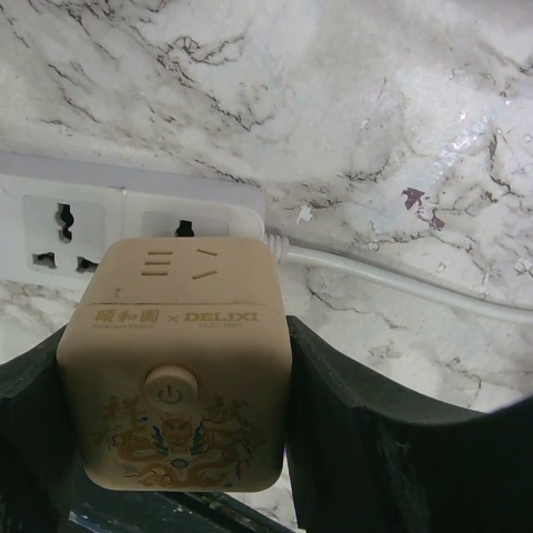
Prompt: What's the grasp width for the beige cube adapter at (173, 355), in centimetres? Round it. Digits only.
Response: 5

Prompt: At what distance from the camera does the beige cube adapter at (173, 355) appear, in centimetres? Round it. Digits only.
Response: 10

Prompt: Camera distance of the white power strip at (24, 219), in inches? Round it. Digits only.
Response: 7

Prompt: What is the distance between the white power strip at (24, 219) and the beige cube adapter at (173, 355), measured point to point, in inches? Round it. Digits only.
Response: 4

